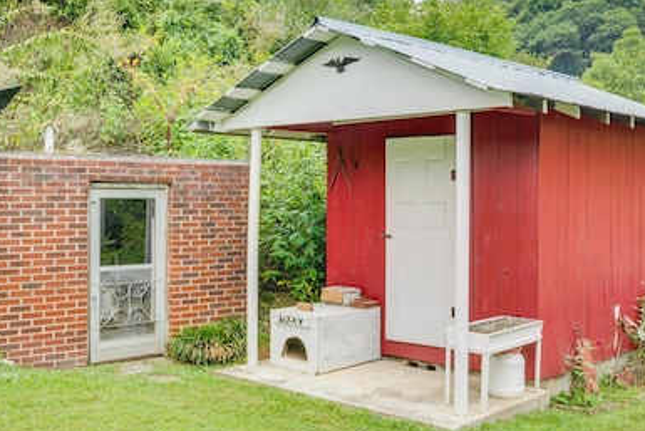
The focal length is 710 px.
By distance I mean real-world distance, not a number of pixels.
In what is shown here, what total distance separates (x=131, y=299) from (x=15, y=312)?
1.11m

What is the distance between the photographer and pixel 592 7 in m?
42.1

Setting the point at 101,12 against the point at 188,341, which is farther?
the point at 101,12

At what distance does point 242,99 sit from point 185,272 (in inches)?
75.1

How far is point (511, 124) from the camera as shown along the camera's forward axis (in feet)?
19.8

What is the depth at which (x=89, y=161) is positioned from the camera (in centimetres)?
665

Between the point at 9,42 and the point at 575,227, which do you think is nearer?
the point at 575,227

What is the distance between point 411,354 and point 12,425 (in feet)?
11.8

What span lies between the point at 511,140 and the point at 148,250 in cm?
370

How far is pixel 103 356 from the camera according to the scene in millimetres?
6829

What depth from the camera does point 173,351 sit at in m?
6.97

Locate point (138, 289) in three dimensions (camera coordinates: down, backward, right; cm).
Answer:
(74, -706, -185)

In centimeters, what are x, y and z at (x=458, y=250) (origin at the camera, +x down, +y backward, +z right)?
(25, -520, 99)

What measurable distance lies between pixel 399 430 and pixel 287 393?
47.6 inches

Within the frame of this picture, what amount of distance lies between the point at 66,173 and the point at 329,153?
2.70 meters

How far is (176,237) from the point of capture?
721cm

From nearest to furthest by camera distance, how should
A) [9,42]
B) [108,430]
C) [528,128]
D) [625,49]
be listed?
[108,430], [528,128], [9,42], [625,49]

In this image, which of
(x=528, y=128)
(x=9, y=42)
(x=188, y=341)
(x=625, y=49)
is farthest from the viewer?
(x=625, y=49)

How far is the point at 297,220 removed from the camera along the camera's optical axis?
27.8 feet

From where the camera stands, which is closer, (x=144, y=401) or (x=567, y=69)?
(x=144, y=401)

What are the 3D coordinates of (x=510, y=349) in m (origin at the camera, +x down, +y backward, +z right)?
(1.03, -5.50, 1.44)

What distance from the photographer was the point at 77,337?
6645 mm

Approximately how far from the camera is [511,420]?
5.35 metres
